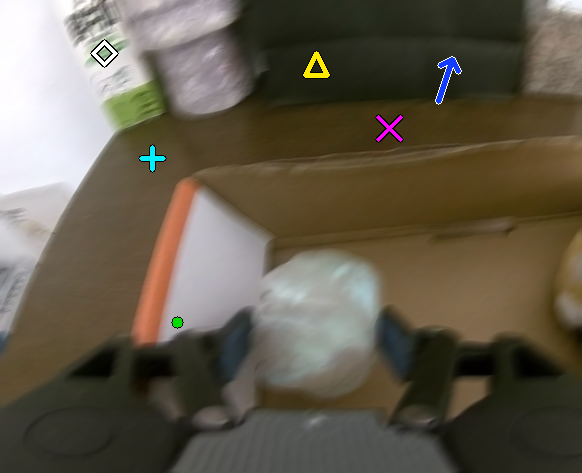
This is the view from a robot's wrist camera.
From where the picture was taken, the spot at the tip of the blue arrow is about 26.8 cm away.
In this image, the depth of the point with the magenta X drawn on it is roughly 29.1 cm.
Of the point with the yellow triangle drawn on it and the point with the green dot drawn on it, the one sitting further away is the point with the yellow triangle drawn on it.
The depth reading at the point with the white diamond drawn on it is 31.9 cm.
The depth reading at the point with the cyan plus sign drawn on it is 33.9 cm.
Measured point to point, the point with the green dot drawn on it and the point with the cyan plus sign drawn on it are 25.0 cm apart.
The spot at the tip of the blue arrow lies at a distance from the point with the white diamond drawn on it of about 37.3 cm.
